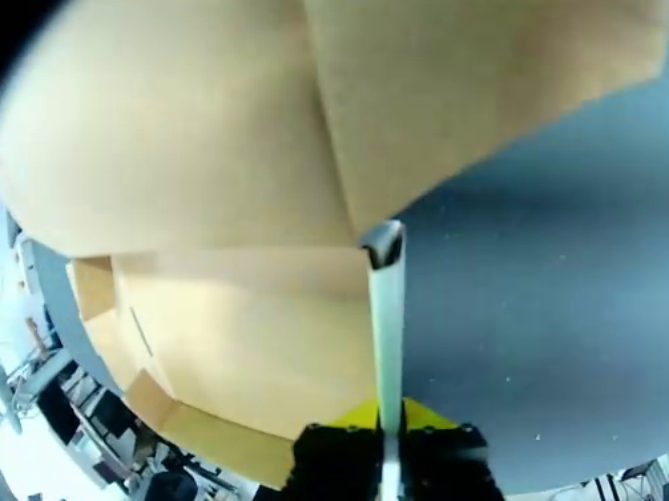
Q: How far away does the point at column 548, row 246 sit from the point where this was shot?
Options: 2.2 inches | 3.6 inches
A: 3.6 inches
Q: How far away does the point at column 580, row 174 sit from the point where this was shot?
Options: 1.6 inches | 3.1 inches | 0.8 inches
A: 3.1 inches
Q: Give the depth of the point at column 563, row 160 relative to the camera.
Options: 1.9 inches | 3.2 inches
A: 3.2 inches
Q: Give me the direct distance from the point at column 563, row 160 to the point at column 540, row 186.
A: 0.7 inches.
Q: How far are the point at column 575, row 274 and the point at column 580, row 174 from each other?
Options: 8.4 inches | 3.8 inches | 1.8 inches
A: 1.8 inches
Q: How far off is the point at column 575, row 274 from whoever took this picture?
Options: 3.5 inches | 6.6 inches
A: 3.5 inches
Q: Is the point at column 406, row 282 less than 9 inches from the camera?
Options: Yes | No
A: Yes
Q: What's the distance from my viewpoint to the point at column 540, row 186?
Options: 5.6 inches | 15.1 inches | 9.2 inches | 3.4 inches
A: 3.4 inches
